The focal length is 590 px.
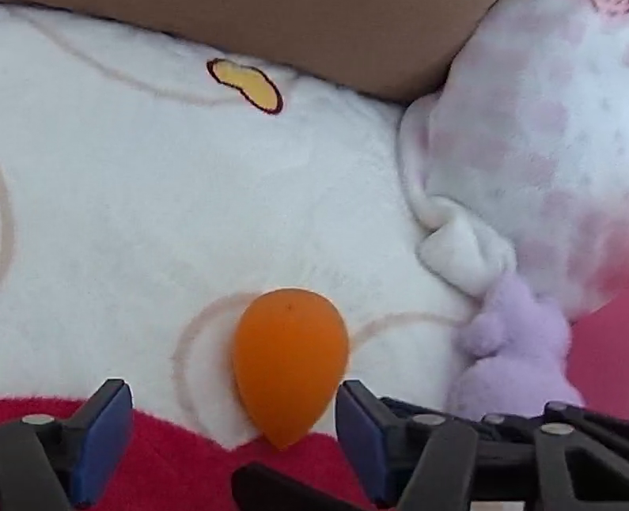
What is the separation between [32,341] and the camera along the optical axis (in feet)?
0.552

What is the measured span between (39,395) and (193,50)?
0.180 meters

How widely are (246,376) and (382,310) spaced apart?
0.086m

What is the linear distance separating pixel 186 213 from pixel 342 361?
0.083 meters

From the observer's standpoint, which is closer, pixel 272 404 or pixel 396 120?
pixel 272 404

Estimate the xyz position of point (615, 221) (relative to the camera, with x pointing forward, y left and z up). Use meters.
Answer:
(0.291, -0.164, 0.018)

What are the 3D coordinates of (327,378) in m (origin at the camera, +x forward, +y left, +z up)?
(0.191, -0.005, -0.040)

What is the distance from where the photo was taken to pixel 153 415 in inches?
7.05

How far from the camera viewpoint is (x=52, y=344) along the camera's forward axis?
17.2 cm

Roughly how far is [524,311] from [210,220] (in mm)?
149

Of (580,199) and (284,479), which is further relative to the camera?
(580,199)

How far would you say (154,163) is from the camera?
22.6 cm

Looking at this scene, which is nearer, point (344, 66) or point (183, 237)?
point (183, 237)

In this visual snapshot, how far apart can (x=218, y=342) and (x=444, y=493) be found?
138 mm

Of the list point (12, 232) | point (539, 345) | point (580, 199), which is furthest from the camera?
point (580, 199)

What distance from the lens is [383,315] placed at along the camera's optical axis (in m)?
0.256

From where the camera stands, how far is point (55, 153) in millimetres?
204

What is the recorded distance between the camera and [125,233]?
0.205 meters

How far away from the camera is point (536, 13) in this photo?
28.7 centimetres

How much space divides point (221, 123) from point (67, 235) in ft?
0.307

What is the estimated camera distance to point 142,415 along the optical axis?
17.7 centimetres

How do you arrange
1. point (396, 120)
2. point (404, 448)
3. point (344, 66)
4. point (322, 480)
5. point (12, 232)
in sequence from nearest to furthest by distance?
point (404, 448) < point (12, 232) < point (322, 480) < point (344, 66) < point (396, 120)

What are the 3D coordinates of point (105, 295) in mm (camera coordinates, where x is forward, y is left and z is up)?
(190, 70, -13)
